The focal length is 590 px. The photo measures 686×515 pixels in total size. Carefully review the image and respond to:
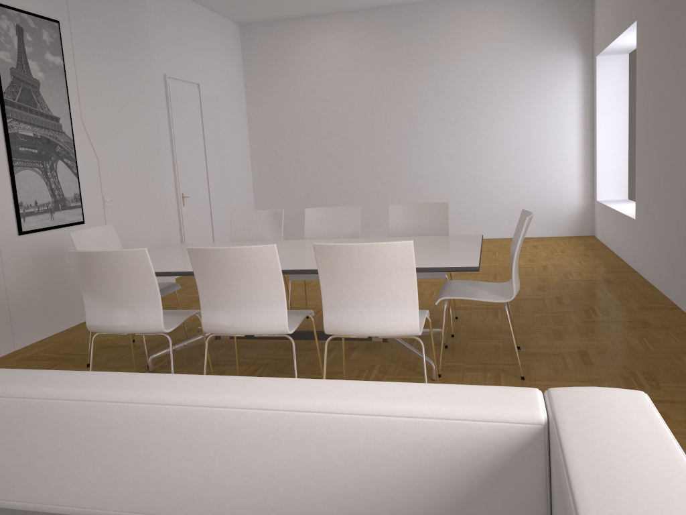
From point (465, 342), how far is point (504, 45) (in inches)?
226

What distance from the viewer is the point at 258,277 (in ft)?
9.61

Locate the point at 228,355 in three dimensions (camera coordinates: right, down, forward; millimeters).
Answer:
(-801, 776, 4165)

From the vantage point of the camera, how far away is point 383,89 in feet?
29.3

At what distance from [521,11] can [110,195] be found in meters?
6.07

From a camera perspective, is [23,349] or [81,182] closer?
[23,349]

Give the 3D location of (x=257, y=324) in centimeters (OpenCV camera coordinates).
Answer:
(-43, 40, 299)

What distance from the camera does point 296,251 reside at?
394 cm

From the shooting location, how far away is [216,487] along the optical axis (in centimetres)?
116

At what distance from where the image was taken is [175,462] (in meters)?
1.18

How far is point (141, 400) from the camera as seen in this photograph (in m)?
1.22

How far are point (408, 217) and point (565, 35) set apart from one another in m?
5.10

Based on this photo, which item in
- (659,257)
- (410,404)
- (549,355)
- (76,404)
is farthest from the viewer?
(659,257)

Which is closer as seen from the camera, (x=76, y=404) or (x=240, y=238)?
(x=76, y=404)

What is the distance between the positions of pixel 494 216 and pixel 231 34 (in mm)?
4838

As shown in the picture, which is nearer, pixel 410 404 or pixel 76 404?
pixel 410 404

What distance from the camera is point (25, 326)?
15.5 ft

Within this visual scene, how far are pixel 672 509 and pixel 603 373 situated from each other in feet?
9.55

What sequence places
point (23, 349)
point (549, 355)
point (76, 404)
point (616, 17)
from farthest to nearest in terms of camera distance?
1. point (616, 17)
2. point (23, 349)
3. point (549, 355)
4. point (76, 404)

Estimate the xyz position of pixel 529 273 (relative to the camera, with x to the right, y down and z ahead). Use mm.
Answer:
(1955, 302, 6224)

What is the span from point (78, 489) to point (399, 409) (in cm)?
70

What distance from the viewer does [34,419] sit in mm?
1268

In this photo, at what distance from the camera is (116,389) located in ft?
4.13
